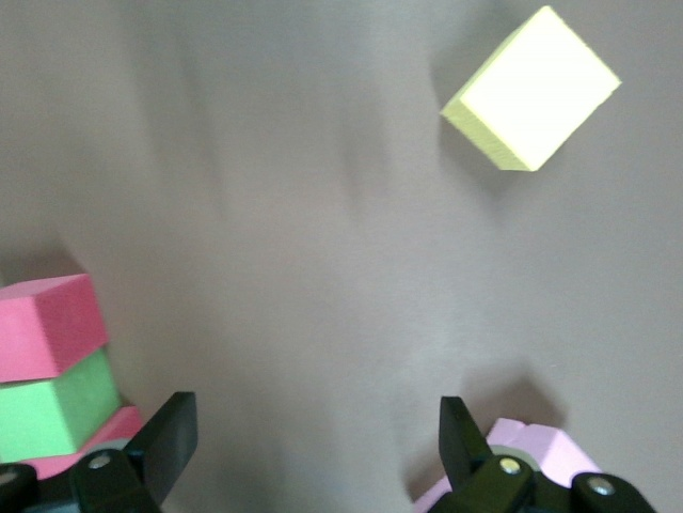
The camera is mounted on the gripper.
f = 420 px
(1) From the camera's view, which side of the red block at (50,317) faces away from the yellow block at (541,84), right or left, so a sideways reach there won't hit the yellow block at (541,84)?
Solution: left
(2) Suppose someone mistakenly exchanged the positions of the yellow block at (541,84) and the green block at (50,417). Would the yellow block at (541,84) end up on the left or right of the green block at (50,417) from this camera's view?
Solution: left
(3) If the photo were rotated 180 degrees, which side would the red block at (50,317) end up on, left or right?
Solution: right
